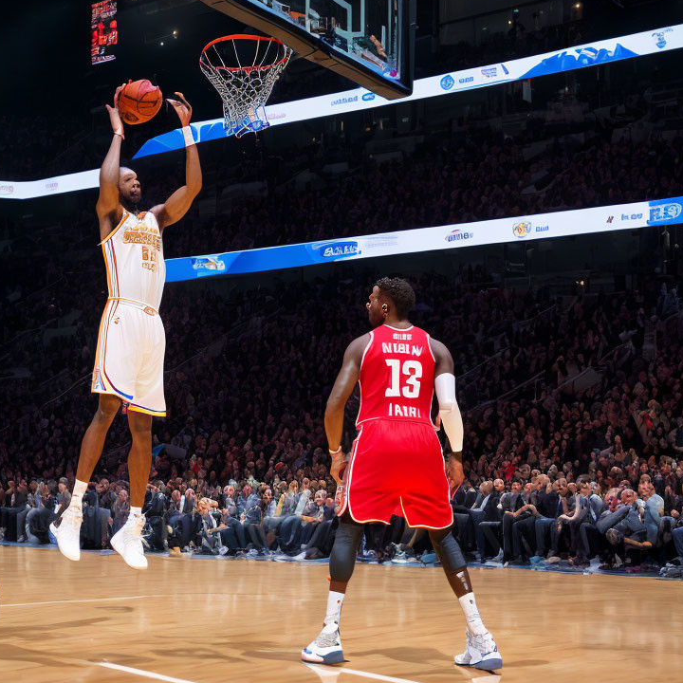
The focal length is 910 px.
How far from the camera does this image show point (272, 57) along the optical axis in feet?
51.8

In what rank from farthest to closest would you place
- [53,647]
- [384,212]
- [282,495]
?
[384,212], [282,495], [53,647]

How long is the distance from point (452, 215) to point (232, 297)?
6314 millimetres

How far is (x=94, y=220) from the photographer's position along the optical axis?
24660 millimetres

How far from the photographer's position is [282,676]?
395cm

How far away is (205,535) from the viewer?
12.7 metres

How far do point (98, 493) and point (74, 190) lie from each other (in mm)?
11593

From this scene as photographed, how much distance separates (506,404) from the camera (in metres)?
15.9

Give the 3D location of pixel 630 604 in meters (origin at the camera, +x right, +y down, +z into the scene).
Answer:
(2.21, 2.01, 6.97)

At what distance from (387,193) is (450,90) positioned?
2.73 m

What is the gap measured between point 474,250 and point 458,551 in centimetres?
1730

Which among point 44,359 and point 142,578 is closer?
point 142,578

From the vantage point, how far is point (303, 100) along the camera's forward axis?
2050cm

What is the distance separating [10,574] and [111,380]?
4.84 metres

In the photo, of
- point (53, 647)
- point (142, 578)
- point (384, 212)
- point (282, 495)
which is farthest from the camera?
point (384, 212)

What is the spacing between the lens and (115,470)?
63.8 ft

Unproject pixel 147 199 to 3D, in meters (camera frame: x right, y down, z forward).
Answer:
(-5.16, -3.77, 24.10)

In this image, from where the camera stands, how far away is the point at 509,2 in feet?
76.7

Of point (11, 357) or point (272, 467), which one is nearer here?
point (272, 467)

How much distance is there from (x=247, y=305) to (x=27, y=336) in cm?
655

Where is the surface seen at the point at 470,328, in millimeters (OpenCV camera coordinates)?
(2606, -258, 18278)

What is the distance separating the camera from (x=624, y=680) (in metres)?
3.91
